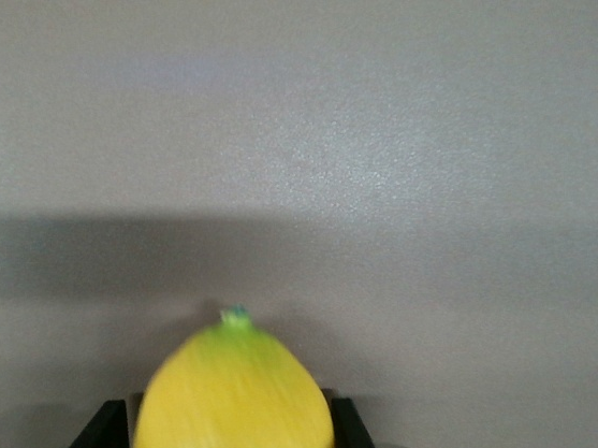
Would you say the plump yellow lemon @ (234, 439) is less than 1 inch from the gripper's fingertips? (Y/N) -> N
